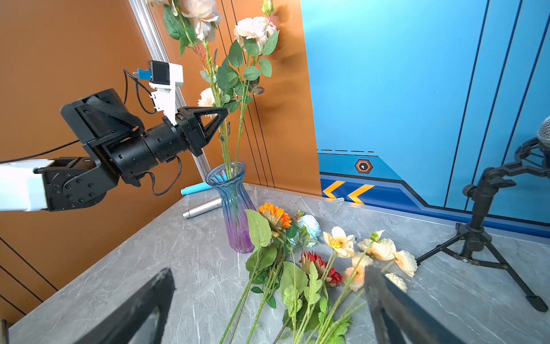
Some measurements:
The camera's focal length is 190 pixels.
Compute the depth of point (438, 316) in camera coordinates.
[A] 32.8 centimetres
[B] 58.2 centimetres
A
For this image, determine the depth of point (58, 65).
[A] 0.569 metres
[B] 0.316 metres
A
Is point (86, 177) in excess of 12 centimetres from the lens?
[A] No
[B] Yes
B
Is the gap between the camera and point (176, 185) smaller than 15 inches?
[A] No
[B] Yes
A
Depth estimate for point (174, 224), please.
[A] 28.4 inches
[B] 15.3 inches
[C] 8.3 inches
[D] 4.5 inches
A
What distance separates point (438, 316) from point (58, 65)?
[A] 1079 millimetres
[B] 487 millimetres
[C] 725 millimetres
A
